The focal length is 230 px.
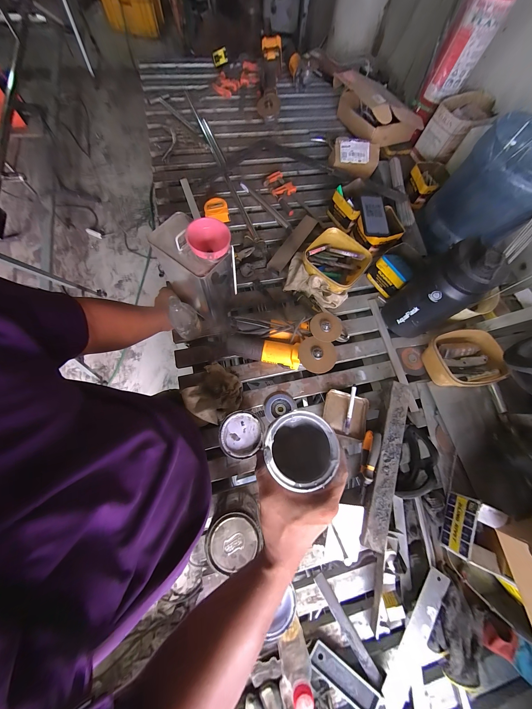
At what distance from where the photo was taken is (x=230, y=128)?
0.948m

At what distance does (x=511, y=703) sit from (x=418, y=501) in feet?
1.400

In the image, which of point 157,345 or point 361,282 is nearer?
point 361,282

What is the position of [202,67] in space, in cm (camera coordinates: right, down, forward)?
(-27.3, -122.1, 99.3)

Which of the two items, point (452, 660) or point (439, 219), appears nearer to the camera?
point (452, 660)

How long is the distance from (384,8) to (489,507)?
6.794 ft

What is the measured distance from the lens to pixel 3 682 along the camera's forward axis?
0.124 meters

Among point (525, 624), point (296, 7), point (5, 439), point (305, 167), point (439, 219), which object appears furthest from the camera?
point (296, 7)

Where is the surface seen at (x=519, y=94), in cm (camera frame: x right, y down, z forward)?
(86.1, -88.2, 79.5)

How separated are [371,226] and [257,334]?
48.3cm

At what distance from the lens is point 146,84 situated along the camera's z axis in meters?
0.994

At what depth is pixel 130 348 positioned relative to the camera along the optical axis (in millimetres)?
1483

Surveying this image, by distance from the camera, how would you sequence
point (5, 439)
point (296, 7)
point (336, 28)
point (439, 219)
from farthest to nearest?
point (296, 7), point (336, 28), point (439, 219), point (5, 439)

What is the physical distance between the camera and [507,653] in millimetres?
473

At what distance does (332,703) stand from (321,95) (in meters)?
1.874

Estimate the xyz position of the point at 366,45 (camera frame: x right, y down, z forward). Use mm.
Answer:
(533, -1636, 1237)

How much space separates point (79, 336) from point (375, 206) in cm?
83.4

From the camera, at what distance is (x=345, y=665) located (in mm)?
474

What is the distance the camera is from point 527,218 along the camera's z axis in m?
0.602

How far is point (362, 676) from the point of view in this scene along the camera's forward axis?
0.468 meters

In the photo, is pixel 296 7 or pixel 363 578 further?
pixel 296 7

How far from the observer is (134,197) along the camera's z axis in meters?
1.842

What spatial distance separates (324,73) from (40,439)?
5.357 ft
